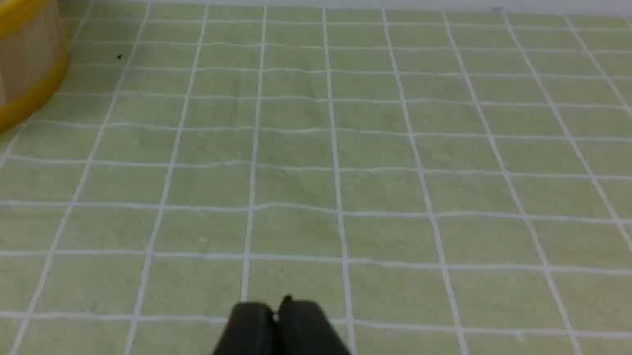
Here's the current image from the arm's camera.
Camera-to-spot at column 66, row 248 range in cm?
35.7 centimetres
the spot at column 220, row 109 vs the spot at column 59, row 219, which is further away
The spot at column 220, row 109
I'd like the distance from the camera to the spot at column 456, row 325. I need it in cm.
33.4 centimetres
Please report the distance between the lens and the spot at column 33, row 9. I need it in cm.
43.9 centimetres
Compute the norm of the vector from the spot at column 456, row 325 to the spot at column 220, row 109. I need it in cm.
21.4 centimetres
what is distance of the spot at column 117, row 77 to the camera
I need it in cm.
49.8 centimetres
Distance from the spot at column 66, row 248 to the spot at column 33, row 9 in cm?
16.8 centimetres
